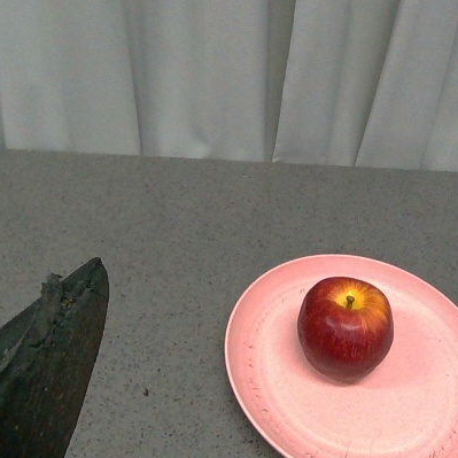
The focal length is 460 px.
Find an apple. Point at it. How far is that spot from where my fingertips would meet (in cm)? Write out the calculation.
Where the fingertips would meet: at (298, 272), depth ≈ 10.2 cm
Apple: at (346, 315), depth ≈ 35.6 cm
Forward = object depth − fingertip depth = 35.6 − 10.2 = 25.4 cm
Right of the fingertips ≈ 6.3 cm
Down from the fingertips ≈ 7.9 cm
Distance = √(forward² + right² + down²) = √(25.4² + 6.3² + 7.9²) = 27.3 cm
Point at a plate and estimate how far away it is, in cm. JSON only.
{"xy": [427, 403], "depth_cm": 37.7}
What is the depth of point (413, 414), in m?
0.369
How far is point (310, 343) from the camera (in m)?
0.364
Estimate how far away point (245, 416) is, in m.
0.364
